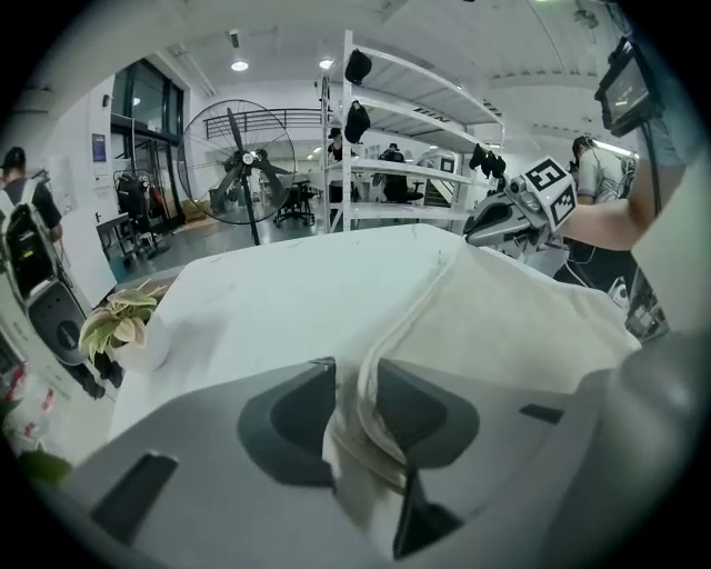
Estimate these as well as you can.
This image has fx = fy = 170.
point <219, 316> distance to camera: 0.160 meters
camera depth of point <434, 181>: 4.873 meters
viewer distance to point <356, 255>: 0.306 meters
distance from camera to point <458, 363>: 0.115 meters
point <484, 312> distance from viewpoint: 0.148 meters
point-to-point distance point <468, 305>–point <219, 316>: 0.275 meters
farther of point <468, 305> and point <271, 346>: point <468, 305>
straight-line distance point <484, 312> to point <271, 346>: 0.212 meters
